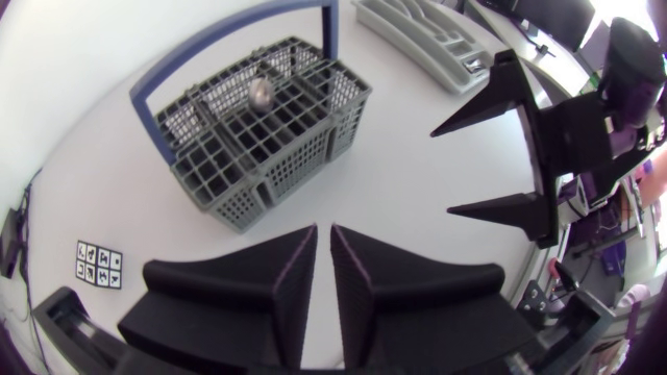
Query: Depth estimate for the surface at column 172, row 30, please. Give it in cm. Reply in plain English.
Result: Roughly 44 centimeters from the viewpoint.
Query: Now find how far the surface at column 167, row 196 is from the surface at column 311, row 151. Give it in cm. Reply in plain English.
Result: That's roughly 23 centimeters.
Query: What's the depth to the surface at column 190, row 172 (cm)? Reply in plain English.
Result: Roughly 19 centimeters from the viewpoint.
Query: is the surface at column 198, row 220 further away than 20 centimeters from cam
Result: Yes
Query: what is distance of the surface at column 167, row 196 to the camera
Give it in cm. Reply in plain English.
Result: Maybe 30 centimeters.
